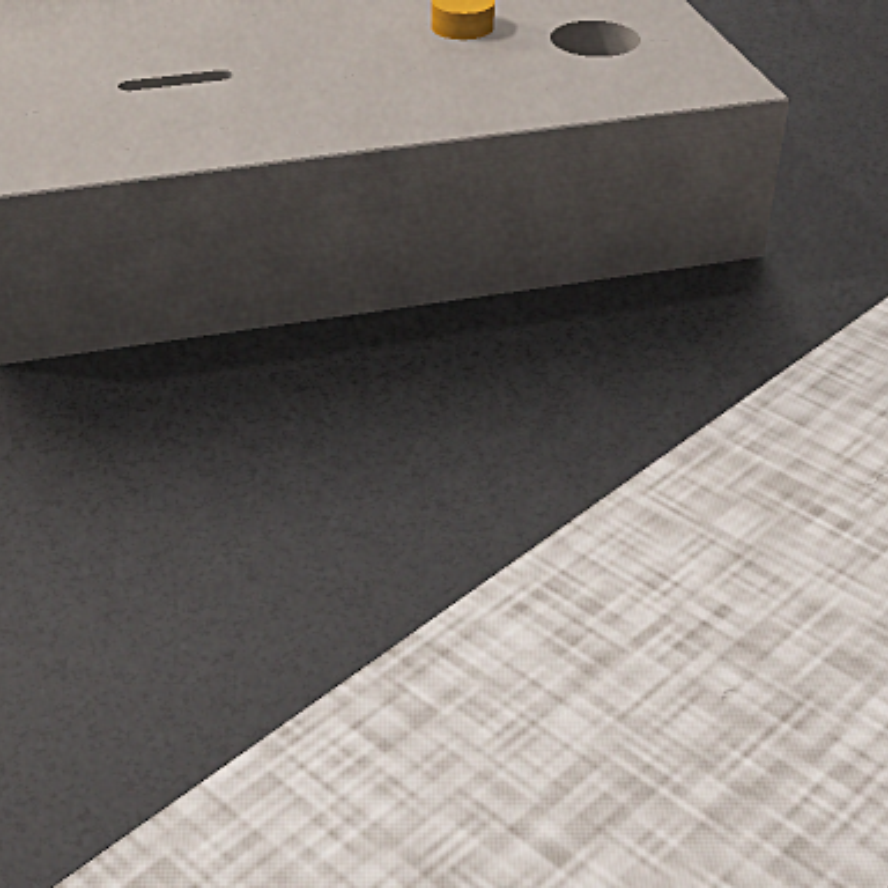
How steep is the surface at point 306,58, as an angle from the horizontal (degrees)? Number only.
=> 0
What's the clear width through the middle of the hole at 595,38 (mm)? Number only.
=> 24
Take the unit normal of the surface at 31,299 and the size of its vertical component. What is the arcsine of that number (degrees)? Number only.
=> 0
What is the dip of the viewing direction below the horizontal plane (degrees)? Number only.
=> 37
